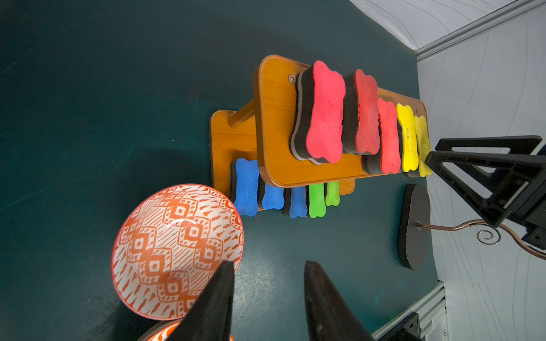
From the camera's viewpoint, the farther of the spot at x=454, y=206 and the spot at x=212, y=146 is the spot at x=454, y=206.
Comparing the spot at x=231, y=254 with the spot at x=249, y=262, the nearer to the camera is the spot at x=231, y=254.
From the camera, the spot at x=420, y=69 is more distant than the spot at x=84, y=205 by 19 in.
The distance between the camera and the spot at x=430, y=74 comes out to 25 in.
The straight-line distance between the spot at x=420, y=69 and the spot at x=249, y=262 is 32 in.
